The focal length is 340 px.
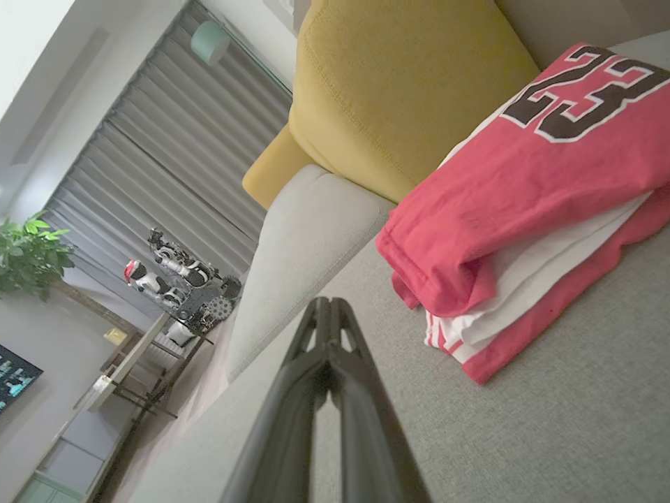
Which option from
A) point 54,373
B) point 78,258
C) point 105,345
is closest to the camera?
point 54,373

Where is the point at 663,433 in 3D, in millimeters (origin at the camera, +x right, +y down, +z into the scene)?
(137, 75, 134)

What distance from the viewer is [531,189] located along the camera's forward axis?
221mm

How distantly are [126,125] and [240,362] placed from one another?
3.638m

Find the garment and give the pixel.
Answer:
(541, 195)

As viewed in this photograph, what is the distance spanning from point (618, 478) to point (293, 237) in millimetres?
955

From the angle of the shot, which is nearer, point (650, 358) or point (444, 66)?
point (650, 358)

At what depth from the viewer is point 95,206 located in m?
3.624

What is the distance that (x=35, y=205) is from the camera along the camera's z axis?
348.4cm

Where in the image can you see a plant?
(26, 256)

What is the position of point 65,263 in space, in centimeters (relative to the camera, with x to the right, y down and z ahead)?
(-237.9, 10.5, 293.3)

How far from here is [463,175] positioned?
270mm

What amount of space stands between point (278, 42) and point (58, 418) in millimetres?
2954

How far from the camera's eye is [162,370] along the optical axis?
10.657 feet

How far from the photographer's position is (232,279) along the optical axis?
341.1 cm

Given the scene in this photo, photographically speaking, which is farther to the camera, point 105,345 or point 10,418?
point 105,345

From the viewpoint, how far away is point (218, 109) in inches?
138.46

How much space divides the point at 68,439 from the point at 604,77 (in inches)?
110.84

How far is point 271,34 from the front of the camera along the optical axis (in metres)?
2.112
